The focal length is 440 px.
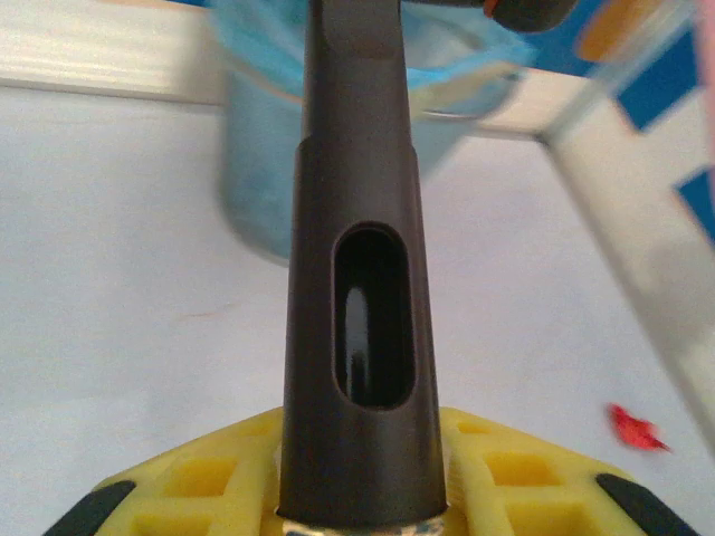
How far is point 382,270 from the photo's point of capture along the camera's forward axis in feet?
0.26

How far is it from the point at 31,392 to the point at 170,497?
1.351ft

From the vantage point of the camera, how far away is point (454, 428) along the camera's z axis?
0.08 meters

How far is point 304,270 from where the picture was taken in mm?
71

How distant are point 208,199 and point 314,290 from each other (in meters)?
0.51

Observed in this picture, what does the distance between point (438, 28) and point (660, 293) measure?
61.5 centimetres

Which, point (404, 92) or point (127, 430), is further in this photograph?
point (127, 430)

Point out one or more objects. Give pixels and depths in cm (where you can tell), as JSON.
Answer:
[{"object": "blue-lined bin", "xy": [263, 168]}, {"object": "red scrap", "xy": [637, 428], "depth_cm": 58.2}]

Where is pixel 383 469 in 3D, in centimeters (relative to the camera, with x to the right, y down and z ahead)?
(0.4, 2.8, 6.1)

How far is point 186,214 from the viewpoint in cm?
51.3

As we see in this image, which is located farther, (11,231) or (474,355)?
(474,355)

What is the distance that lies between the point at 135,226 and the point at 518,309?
51.3 centimetres

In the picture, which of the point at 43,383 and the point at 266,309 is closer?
the point at 43,383

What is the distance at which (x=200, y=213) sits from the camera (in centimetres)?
52.1

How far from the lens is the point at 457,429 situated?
0.263 ft

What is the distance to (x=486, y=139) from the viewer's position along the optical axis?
2.671 feet

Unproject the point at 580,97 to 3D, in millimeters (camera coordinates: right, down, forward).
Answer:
(425, -324, 832)

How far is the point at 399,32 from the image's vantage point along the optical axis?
0.289ft
